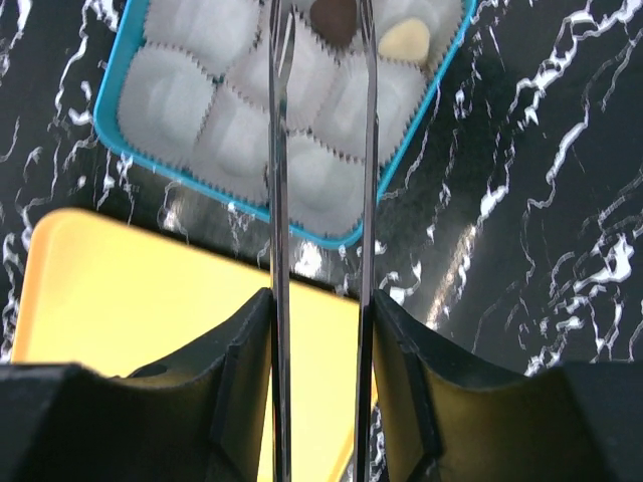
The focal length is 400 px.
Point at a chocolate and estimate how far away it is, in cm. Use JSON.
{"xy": [334, 17], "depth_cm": 25.7}
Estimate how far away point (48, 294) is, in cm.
32.5
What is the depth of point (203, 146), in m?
0.273
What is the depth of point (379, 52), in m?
0.267
